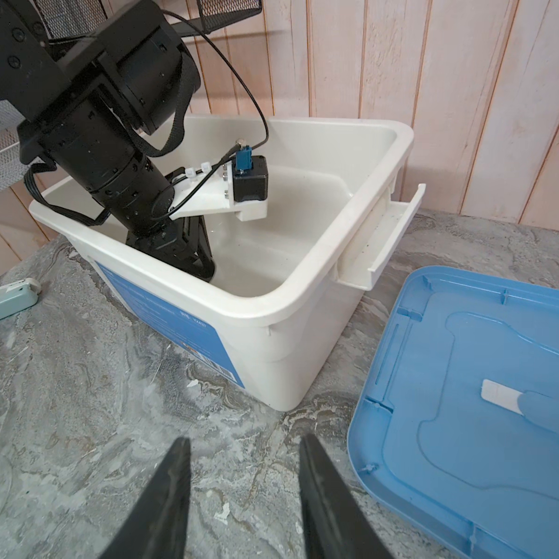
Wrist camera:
(1) Would turning the camera right swing it away from or toward the blue lid located at (552, 460)?
Solution: toward
(2) If you cut the picture in two and binned the half with the blue lid located at (552, 460), which half, right or left, did you bin?
Solution: right
